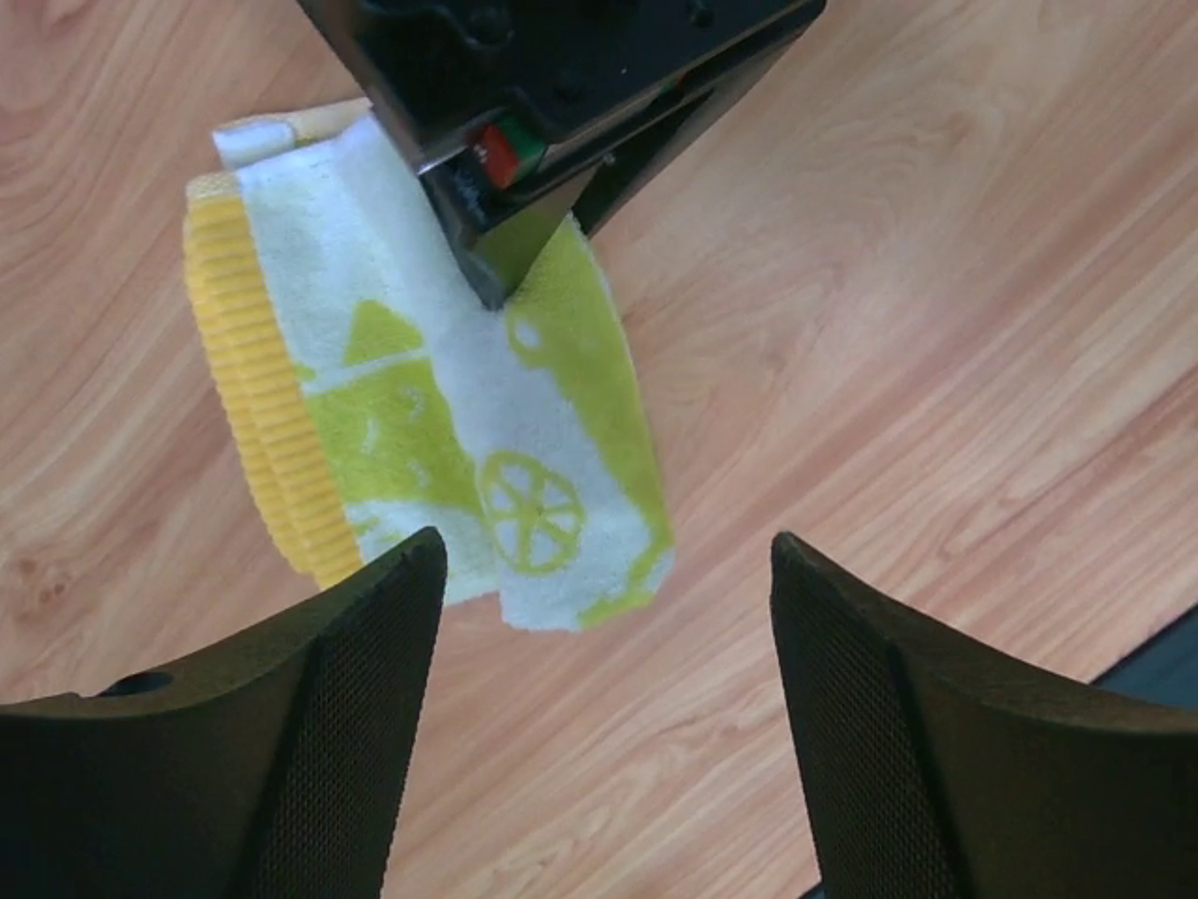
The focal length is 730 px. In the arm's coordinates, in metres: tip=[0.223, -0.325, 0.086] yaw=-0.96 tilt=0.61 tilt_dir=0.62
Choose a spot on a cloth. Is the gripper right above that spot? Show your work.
Cloth: pixel (394, 407)
Spot straight below the gripper: (607, 506)
Gap right in the picture ≈ -0.057 m
Gap up in the picture ≈ 0.019 m
Picture right, in the arm's axes = (cos(yaw), sin(yaw)) = (cos(-0.96), sin(-0.96)) = (0.574, -0.819)
Picture up, in the arm's axes = (-sin(yaw), cos(yaw)) = (0.819, 0.574)
Move = gap right * picture right + gap up * picture up = -0.057 * (0.574, -0.819) + 0.019 * (0.819, 0.574) = (-0.017, 0.058) m
New position = tip + move = (0.223, -0.325) + (-0.017, 0.058) = (0.206, -0.267) m
Length of the move = sqrt((-0.017)^2 + 0.058^2) = 0.060 m
Lined up (within 0.02 m)? 0.060 >= 0.02, so no
